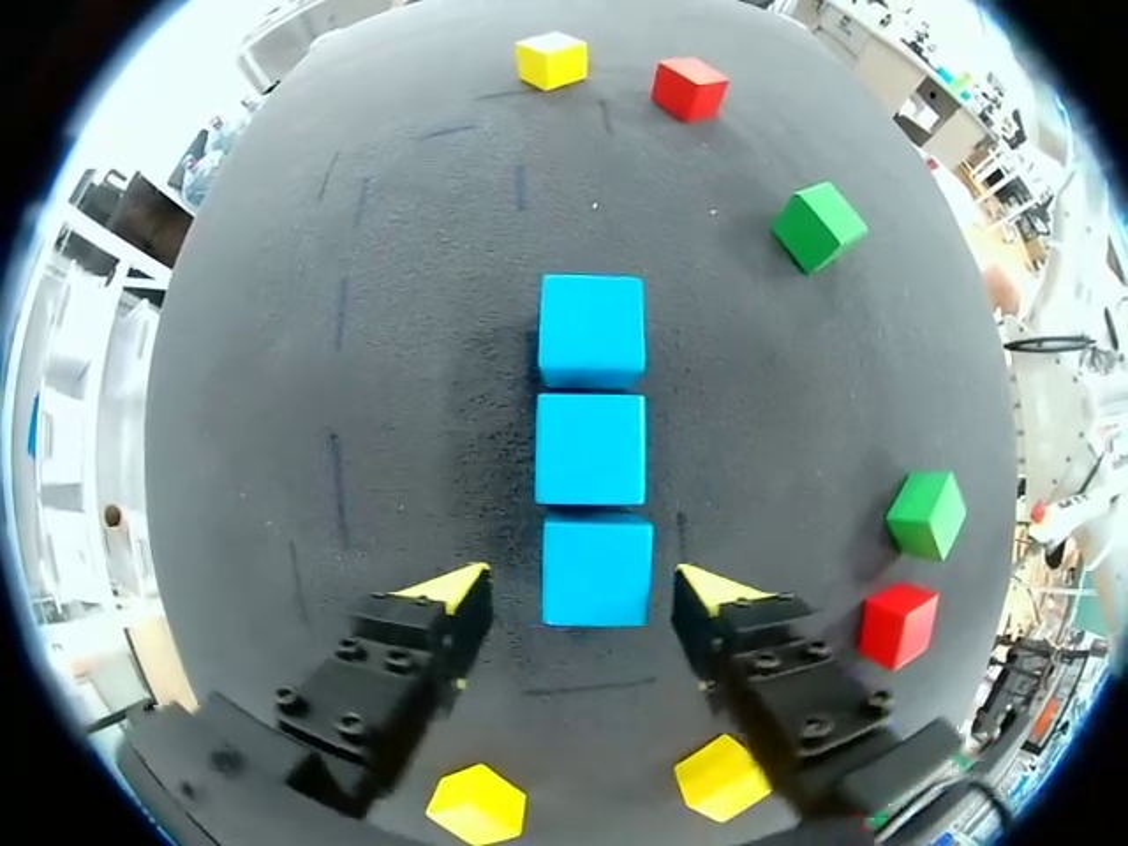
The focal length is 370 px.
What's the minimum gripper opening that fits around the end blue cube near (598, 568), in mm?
30
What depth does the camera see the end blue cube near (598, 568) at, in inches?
3.7
